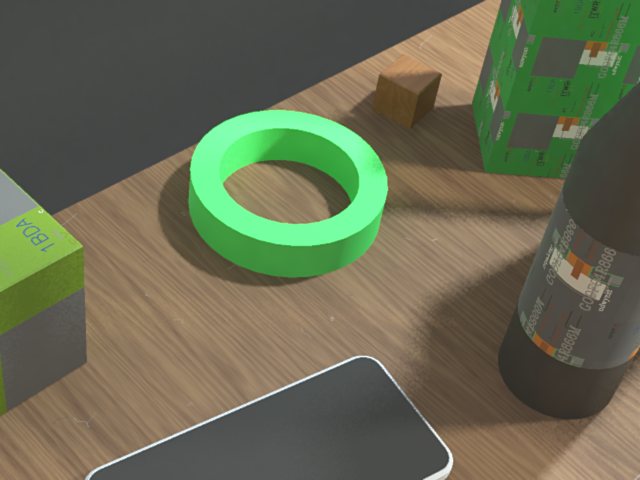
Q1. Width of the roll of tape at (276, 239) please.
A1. 10.4 cm

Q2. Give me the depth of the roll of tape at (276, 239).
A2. 56.7 cm

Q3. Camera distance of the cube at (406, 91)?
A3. 66.3 cm

